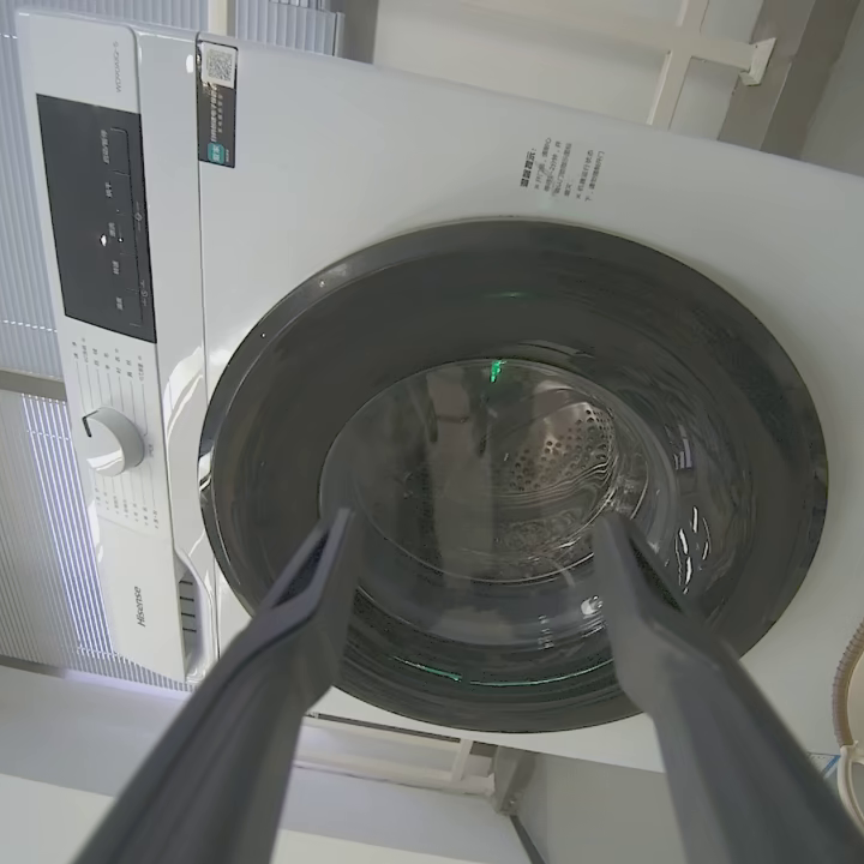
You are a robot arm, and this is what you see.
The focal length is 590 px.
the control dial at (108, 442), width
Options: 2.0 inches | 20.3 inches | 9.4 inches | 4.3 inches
2.0 inches

